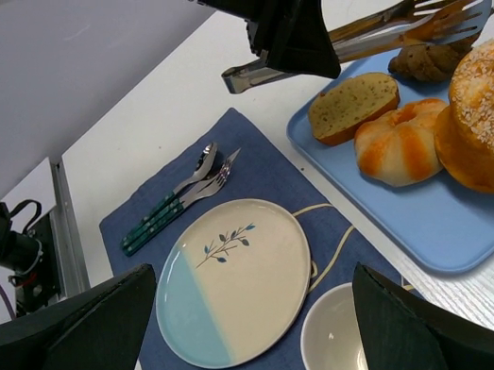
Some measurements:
Question: Work out how far the blue tray near (451, 226) is from the camera's viewpoint.
Answer: 0.350 metres.

Question: Work out how far the bread near (366, 95) is from the camera's viewpoint.
Answer: 0.444 metres.

Question: Work out how far the plate near (234, 281) is from the camera's viewpoint.
Answer: 0.434 metres.

